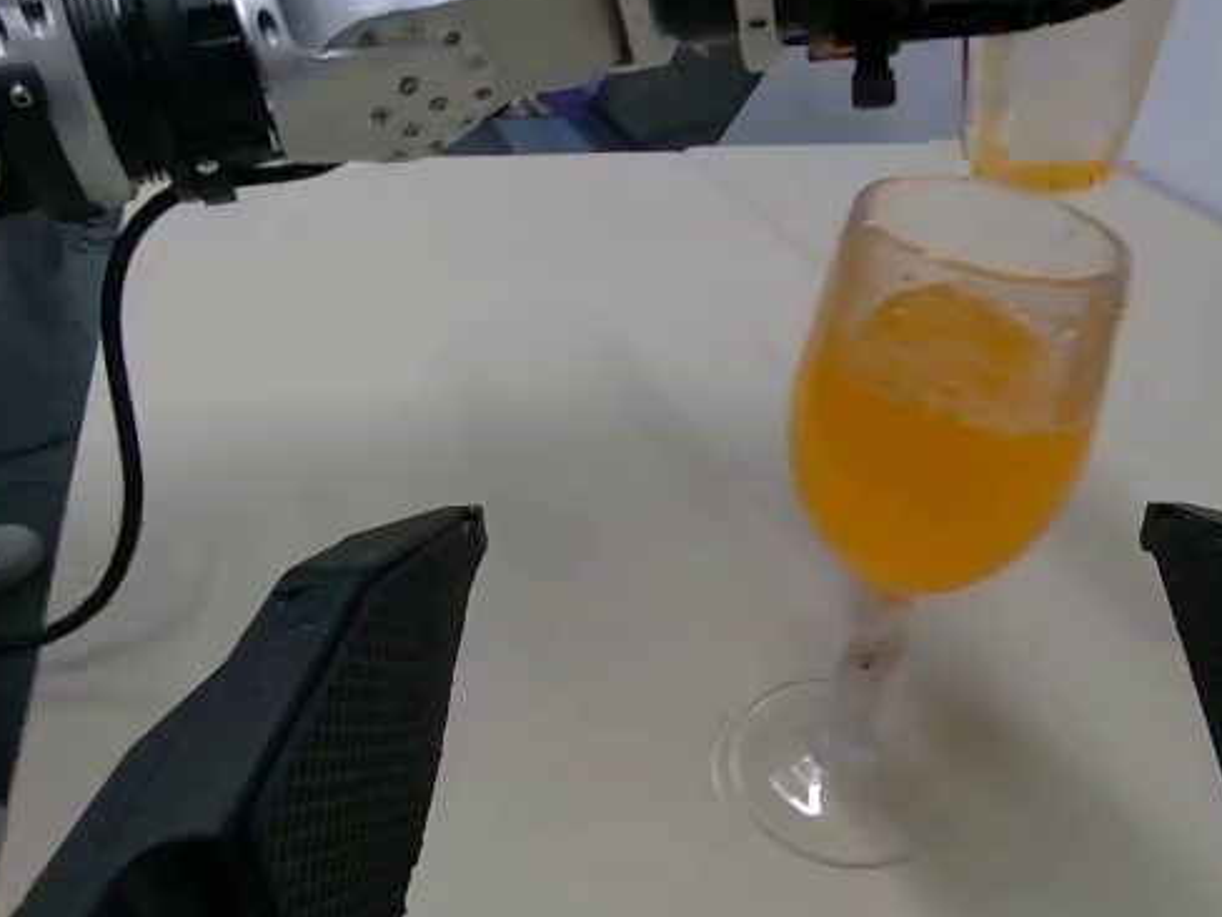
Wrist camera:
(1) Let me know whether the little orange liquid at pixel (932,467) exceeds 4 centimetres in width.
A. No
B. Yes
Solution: B.
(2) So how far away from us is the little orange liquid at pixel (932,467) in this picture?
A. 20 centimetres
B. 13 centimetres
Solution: A.
